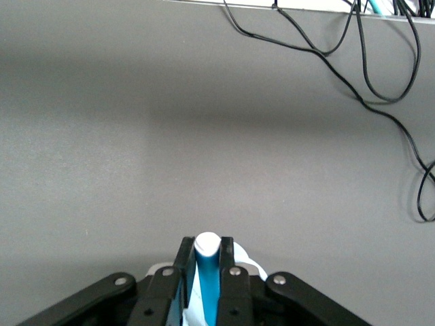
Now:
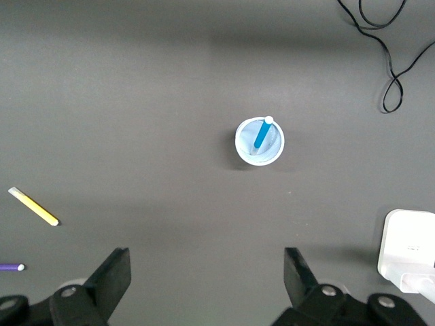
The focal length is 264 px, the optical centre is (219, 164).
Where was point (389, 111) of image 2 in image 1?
[427, 218]
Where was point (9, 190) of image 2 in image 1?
out of view
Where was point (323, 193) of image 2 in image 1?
out of view
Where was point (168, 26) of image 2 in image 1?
[83, 97]
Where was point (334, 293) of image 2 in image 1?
on the gripper
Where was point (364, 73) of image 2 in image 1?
[381, 164]
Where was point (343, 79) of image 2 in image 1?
[352, 173]
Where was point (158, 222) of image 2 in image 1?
out of view
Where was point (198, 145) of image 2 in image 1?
hidden
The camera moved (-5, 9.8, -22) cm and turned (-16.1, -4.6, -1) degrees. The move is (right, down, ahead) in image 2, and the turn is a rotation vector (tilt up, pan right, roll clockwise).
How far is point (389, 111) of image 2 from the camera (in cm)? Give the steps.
Match in image 1: (427, 218)
Lens distortion: small
Without the rotation = (427, 218) rotated by (16.1, 4.6, 1) degrees = (459, 148)
Parallax in x = 459 - 389 = 70 px
Pixels from centre = 459 - 219 = 240 px
Depth = (focal length * move right - pixels from centre * move ahead) / parallax = (264 * (-5) - 240 * (-22)) / 70 = (-1320 - (-5280)) / 70 = 3960 / 70 = 56.6 cm
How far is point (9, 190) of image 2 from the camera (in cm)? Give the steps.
Match in image 1: out of view, so can't triangulate
Estimated depth: about 60.9 cm
